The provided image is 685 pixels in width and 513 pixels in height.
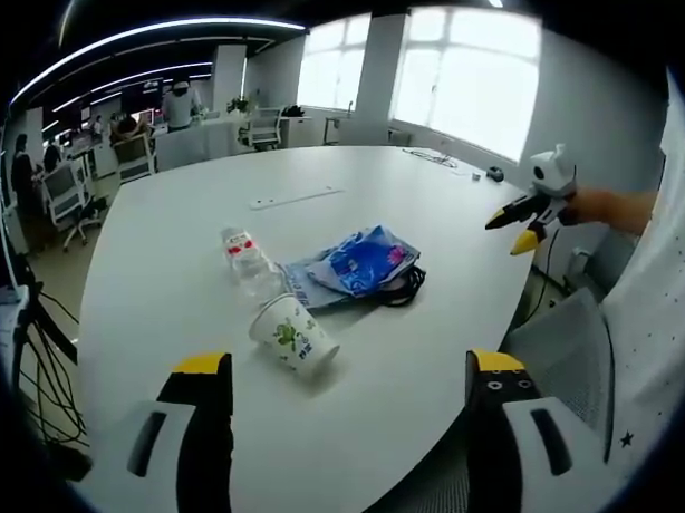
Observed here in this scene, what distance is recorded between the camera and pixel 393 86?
7.853 feet

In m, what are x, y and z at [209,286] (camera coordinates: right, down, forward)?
(-0.211, 0.047, 0.328)

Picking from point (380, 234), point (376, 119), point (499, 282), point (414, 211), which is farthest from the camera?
point (376, 119)

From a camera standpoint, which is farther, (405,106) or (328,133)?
(328,133)

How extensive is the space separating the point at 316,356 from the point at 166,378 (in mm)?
193

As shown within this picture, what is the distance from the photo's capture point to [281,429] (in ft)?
0.612

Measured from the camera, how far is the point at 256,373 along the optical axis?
235 mm

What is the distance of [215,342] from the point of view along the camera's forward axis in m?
0.254

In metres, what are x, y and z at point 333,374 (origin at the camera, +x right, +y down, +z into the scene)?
(-0.012, 0.137, 0.250)

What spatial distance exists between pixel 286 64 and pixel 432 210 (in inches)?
208.17

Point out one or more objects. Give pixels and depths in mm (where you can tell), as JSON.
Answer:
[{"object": "cup", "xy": [292, 337], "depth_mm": 224}, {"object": "blue bag", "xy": [363, 263], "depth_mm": 357}, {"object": "table", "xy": [186, 265], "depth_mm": 353}, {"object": "bottle", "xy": [249, 262], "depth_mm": 315}, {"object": "black cable", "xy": [406, 284]}]

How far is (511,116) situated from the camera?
1582 millimetres

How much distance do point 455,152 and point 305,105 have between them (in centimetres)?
313.2

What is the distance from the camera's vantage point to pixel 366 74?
8.478ft

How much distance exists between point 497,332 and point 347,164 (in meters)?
0.878

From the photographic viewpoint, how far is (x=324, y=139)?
10.482 feet

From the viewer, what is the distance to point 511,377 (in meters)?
0.069

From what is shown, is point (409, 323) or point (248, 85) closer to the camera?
point (409, 323)
